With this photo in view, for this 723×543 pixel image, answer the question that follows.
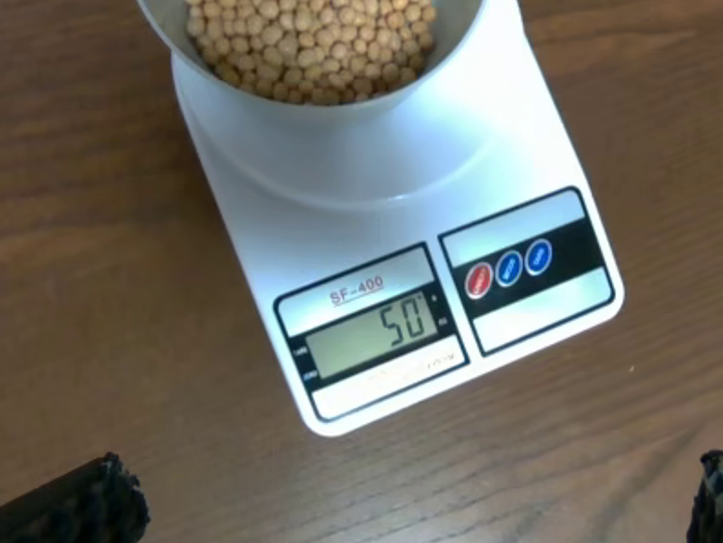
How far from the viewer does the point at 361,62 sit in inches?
8.96

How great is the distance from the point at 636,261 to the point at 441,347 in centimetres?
10.8

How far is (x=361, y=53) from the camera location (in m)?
0.229

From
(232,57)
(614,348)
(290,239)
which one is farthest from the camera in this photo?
(614,348)

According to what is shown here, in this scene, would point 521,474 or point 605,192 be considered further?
point 605,192

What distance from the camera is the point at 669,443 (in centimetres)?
26.2

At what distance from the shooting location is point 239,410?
0.257 meters

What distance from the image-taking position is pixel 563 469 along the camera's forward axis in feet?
0.848

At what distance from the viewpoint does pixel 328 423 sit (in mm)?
243

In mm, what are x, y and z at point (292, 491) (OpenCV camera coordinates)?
(-29, 94, 253)

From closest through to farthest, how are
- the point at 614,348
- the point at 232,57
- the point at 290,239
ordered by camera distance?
the point at 232,57 < the point at 290,239 < the point at 614,348

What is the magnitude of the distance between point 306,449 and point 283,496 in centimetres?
2.2

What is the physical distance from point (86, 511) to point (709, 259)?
28.5 cm

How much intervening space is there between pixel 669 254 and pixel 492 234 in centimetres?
9.7

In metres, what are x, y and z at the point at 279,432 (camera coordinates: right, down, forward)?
(-0.035, 0.069, 0.257)

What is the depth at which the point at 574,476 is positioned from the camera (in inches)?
10.16

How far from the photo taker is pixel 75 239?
265mm

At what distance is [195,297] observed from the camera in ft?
0.865

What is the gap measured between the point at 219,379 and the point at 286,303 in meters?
0.048

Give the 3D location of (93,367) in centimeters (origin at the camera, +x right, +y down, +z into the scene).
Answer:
(-11.1, 4.0, 25.8)

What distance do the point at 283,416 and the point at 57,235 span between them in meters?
0.123
